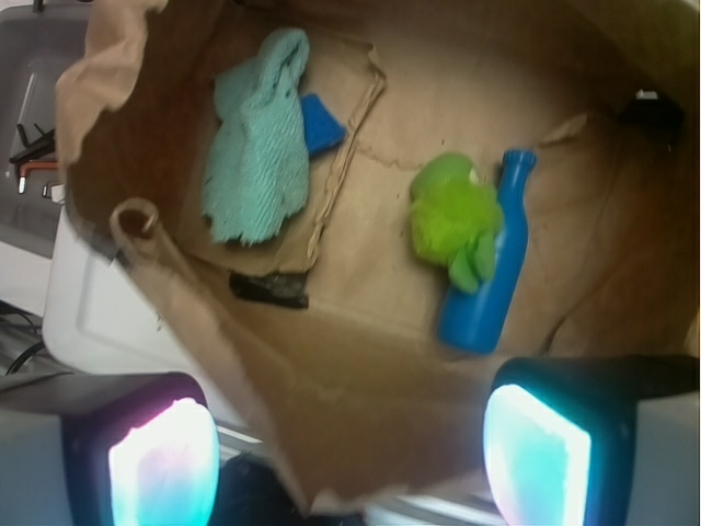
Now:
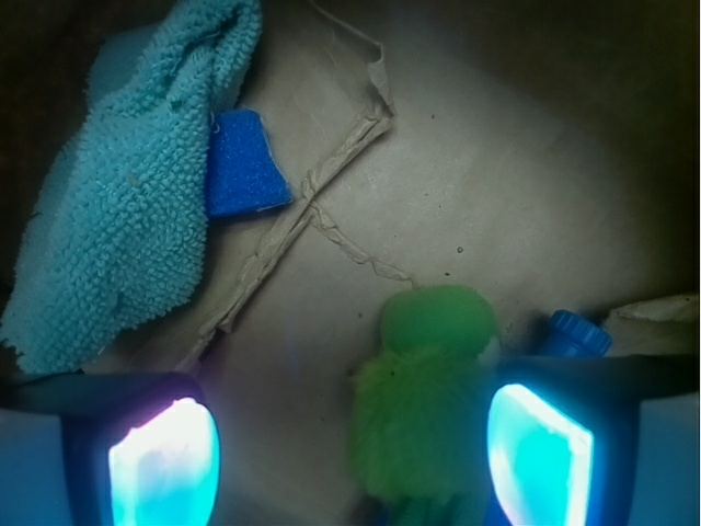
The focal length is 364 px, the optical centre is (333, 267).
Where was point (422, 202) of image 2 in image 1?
[414, 121]
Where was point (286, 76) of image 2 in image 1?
[320, 73]
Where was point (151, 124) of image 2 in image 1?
[278, 106]
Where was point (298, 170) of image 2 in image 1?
[342, 120]
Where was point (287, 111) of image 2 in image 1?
[326, 92]
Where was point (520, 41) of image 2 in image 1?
[440, 19]
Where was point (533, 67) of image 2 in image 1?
[452, 31]
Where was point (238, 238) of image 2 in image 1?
[317, 171]
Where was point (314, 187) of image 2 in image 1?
[354, 128]
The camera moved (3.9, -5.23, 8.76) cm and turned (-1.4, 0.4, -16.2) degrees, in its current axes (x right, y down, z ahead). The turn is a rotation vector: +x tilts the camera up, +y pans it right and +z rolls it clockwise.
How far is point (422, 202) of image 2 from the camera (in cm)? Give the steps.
Same point in image 1: (414, 121)
Lens distortion: small
Corrected for the turn = (414, 121) rotated by (1.4, -0.4, 16.2) degrees = (451, 139)
Disparity in y = 139 - 202 = -63 px
Pixels from centre = 139 - 267 = -128 px
Depth = (focal length * move down - pixels from centre * move ahead) / disparity = (364 * (-5.23) - (-128) * 8.76) / (-63) = (-1903.72 - (-1121.28)) / (-63) = -782.44 / (-63) = 12.4 cm
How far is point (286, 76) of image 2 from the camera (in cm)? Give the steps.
Same point in image 1: (320, 73)
Lens distortion: small
Corrected for the turn = (320, 73) rotated by (1.4, -0.4, 16.2) degrees = (374, 65)
Disparity in x = 374 - 286 = 88 px
Pixels from centre = 374 - 333 = 41 px
Depth = (focal length * move right - pixels from centre * move ahead) / disparity = (364 * 3.9 - 41 * 8.76) / 88 = (1419.6 - 359.16) / 88 = 1060.44 / 88 = 12.1 cm
